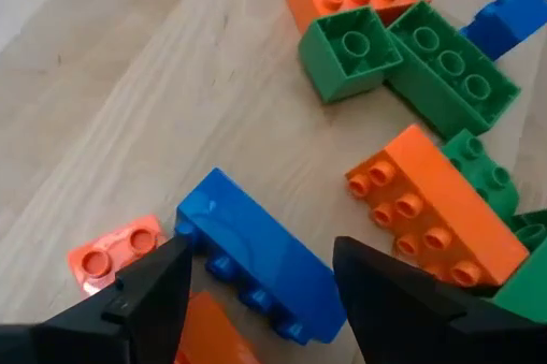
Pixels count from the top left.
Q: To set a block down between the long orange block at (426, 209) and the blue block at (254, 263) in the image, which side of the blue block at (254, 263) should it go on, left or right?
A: right
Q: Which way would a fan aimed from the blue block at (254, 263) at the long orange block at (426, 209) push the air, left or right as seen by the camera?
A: right
